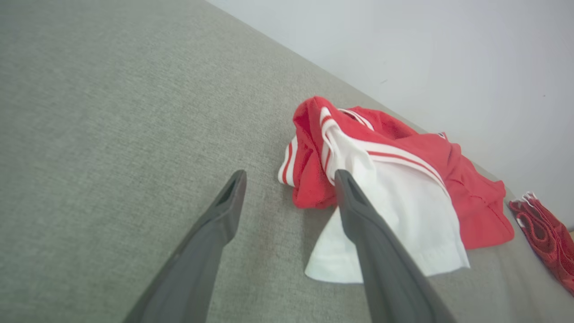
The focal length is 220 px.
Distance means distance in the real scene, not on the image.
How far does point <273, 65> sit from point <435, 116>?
553 millimeters
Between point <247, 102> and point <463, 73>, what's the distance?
595 millimeters
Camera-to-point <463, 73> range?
523 millimeters
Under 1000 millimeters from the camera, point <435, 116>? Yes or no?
yes
